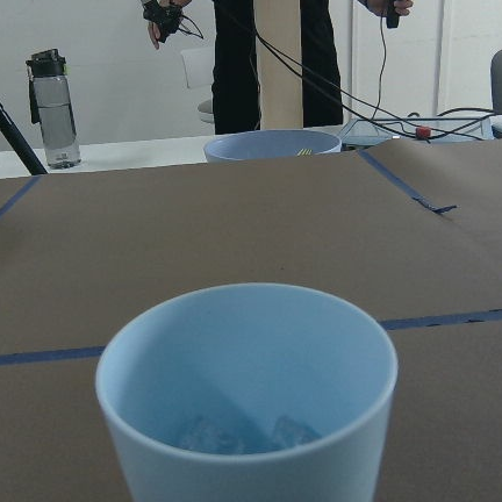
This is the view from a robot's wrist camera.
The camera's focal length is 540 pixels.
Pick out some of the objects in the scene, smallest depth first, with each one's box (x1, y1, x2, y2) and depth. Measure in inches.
1. light blue cup: [95, 284, 397, 502]; 7.0 in
2. light blue bowl: [205, 129, 342, 163]; 33.3 in
3. clear water bottle: [26, 49, 80, 168]; 42.0 in

